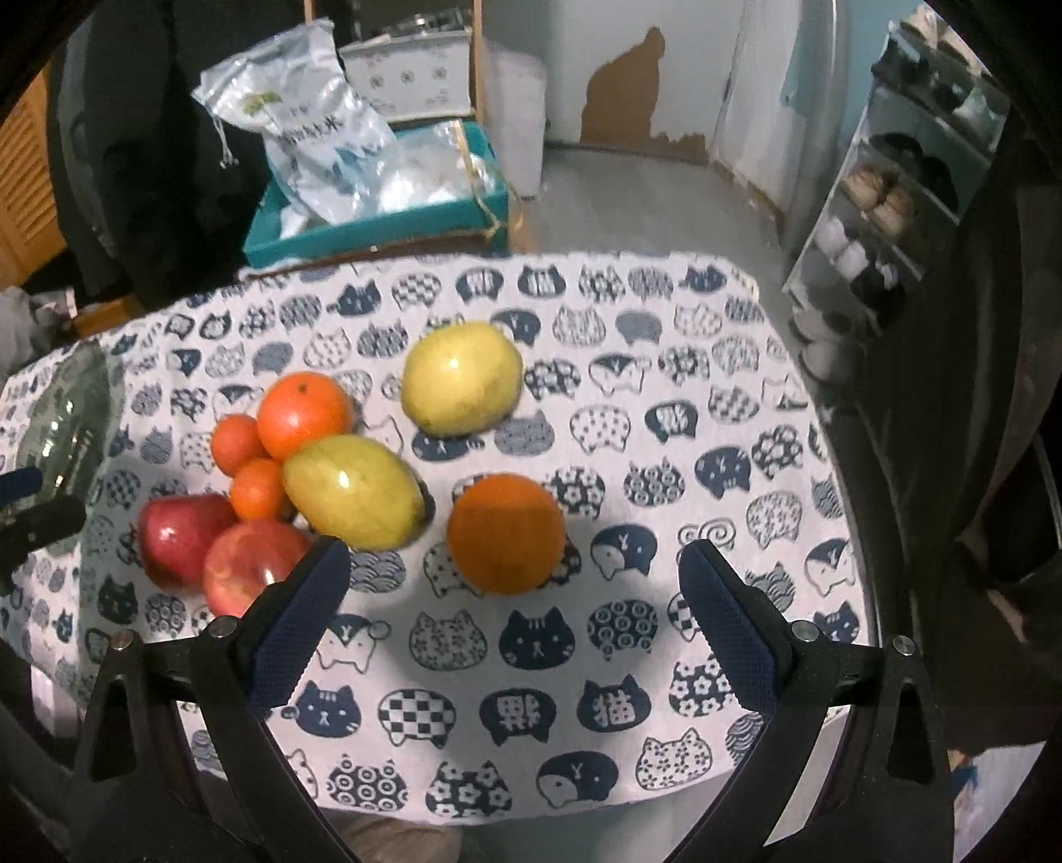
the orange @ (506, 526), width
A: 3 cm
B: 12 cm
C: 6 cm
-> C
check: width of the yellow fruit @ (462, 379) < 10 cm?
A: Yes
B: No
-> A
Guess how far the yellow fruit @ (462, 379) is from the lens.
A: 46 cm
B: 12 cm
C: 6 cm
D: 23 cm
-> D
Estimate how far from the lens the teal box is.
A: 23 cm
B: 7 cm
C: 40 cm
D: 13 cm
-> C
